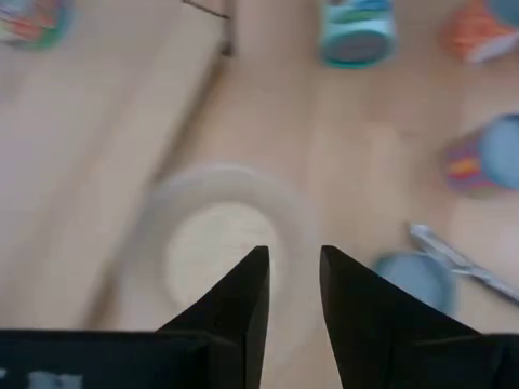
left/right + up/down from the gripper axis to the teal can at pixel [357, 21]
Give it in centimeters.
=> Go 6.7 centimeters to the right and 9.4 centimeters up.
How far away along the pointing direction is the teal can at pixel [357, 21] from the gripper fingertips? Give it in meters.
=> About 0.215 meters along the axis.
